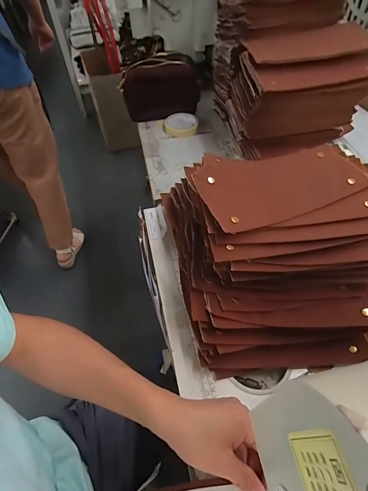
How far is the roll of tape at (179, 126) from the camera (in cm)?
79.8
